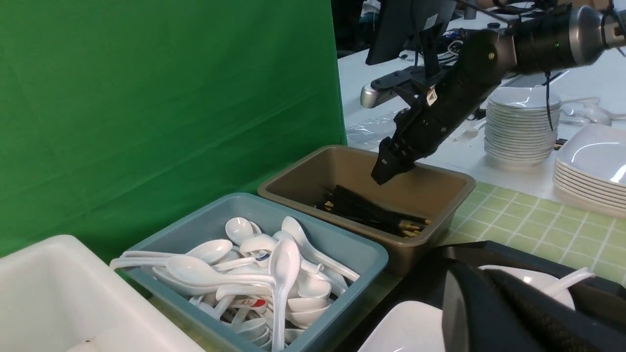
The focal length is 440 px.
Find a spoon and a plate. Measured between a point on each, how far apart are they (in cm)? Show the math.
Spoon: pixel (290, 226), depth ≈ 63.7 cm
Plate: pixel (407, 331), depth ≈ 54.6 cm
Gap across the image ≈ 19.2 cm
Depth gap = 63.7 - 54.6 = 9.1 cm
Total distance = sqrt(gap across the image^2 + depth gap^2) = sqrt(19.2^2 + 9.1^2) = 21.2 cm
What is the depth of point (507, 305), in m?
0.097
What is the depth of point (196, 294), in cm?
57.1
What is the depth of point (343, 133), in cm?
95.9
